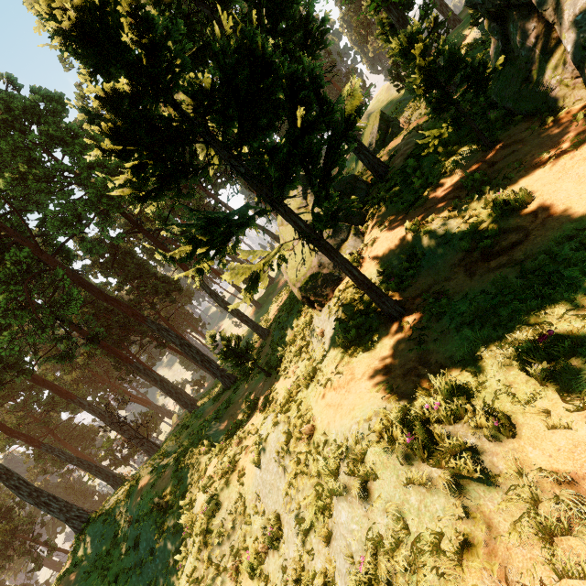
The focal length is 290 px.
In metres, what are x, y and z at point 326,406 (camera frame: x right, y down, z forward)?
(0.72, 2.45, 6.36)

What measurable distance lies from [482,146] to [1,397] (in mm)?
59949

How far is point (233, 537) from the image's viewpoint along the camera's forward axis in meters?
8.35

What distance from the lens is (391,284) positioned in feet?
23.6

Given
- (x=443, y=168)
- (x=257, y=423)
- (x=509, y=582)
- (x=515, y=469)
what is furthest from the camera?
(x=257, y=423)

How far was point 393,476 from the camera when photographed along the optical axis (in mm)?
3420

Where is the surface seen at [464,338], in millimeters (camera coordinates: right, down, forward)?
(2861, 755, 4883)

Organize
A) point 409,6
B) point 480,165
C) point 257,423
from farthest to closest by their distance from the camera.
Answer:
point 409,6
point 257,423
point 480,165

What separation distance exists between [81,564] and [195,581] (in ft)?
36.6

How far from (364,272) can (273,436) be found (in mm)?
5260

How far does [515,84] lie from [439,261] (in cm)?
561

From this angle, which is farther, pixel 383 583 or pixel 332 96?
pixel 332 96

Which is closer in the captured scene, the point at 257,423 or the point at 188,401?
the point at 257,423

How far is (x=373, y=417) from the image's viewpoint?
466 centimetres

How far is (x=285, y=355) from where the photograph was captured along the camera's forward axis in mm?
13578

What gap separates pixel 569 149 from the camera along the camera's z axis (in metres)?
5.50

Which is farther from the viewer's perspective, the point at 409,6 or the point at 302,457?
the point at 409,6

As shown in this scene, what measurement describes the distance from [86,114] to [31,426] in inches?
2852

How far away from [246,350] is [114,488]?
2460cm

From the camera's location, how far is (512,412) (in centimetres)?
349

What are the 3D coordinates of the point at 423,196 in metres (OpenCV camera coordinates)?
(3.88, -2.87, 8.72)

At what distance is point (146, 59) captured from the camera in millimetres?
4012

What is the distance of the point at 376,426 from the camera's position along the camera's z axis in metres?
4.14
